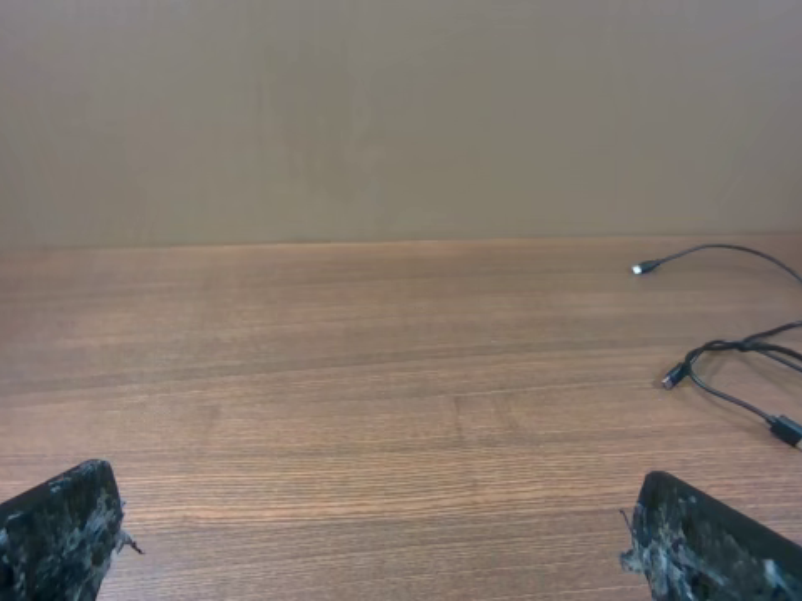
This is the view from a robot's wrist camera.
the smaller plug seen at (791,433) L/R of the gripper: right
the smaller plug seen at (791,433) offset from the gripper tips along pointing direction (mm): 201
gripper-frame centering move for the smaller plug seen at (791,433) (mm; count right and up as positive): [259, -154]
